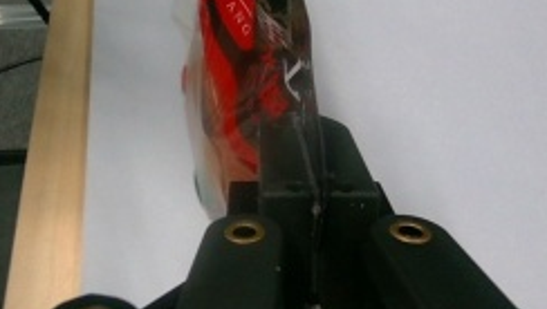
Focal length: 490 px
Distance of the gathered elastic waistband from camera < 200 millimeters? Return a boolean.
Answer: gathered elastic waistband not found
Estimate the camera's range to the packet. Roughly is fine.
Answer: 103 millimeters
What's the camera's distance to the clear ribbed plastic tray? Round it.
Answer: clear ribbed plastic tray not visible
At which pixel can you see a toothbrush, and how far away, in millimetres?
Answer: can't see any toothbrush
